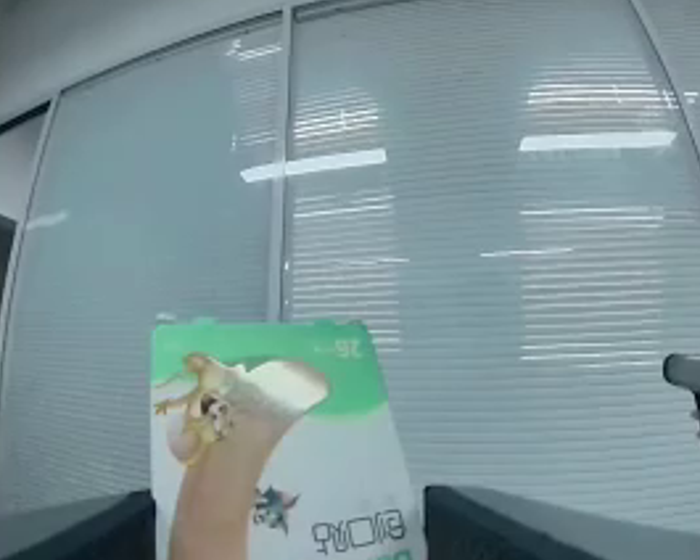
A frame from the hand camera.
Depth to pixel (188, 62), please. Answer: 51.5 in.
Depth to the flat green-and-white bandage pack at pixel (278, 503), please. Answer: 3.4 in.
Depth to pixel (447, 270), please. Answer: 36.3 in.
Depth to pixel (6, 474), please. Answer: 39.5 in.
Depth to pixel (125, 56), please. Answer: 54.1 in.
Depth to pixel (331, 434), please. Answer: 3.9 in.
